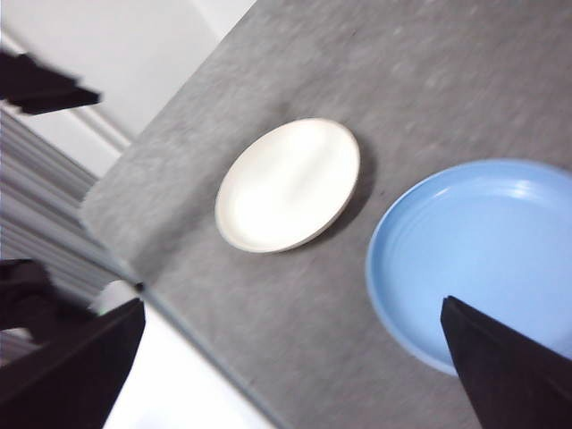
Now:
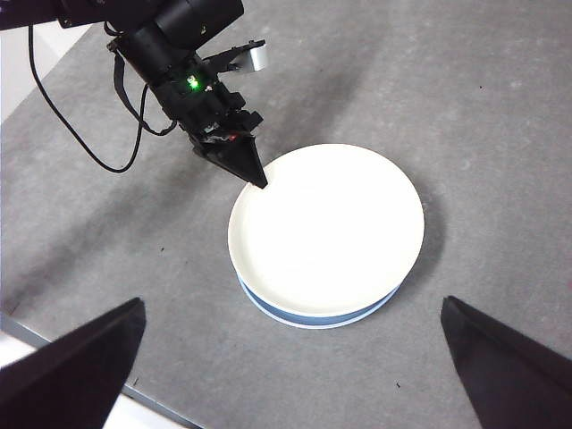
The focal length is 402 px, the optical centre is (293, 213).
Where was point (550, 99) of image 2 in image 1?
out of view
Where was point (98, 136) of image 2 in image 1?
[245, 119]
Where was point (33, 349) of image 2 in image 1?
[166, 323]
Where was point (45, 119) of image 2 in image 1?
[201, 101]
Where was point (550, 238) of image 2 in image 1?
out of view
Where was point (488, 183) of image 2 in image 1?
out of view
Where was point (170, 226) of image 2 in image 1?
hidden
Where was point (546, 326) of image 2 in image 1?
out of view
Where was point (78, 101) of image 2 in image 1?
[231, 84]
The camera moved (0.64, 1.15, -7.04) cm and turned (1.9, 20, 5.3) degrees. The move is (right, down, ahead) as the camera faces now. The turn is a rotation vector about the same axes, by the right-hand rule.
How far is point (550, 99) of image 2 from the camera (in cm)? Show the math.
In image 1: out of view, so can't triangulate
Estimated depth ≈ 48.4 cm
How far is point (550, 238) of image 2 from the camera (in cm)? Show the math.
In image 1: out of view, so can't triangulate
Estimated depth ≈ 40.4 cm
